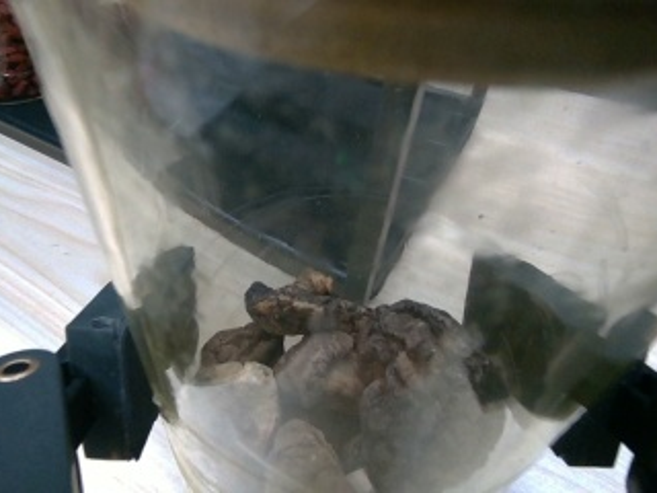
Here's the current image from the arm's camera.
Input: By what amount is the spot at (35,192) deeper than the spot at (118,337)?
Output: About 16.8 centimeters.
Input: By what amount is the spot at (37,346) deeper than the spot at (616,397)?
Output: About 9.3 centimeters.
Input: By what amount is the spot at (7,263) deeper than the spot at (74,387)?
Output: About 13.3 centimeters.
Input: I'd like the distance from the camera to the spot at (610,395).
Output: About 7.6 centimeters.
